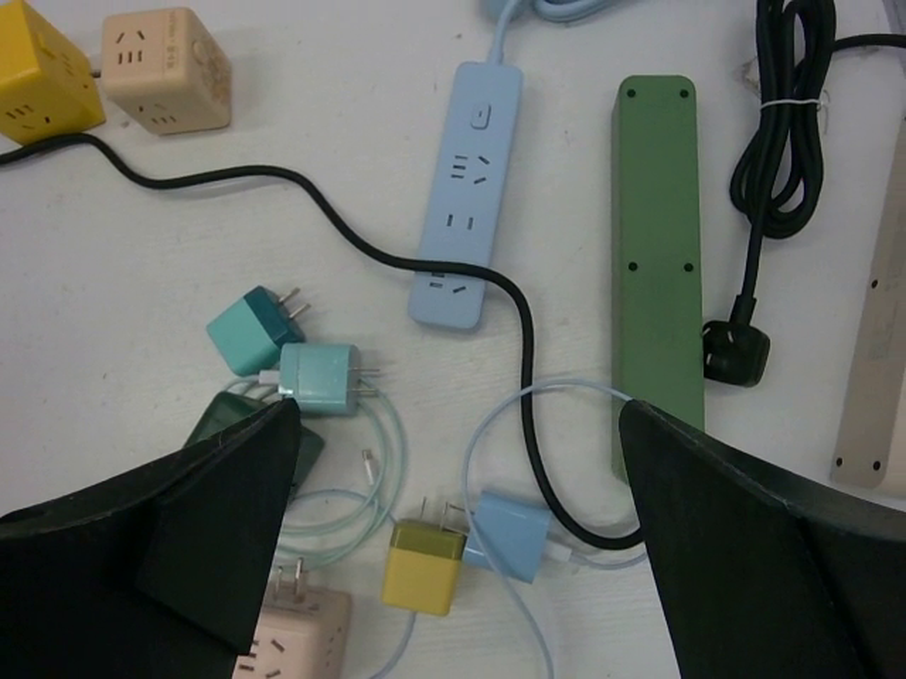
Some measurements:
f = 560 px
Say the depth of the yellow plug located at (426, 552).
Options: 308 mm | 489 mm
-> 308 mm
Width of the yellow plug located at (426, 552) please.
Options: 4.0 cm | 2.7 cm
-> 4.0 cm
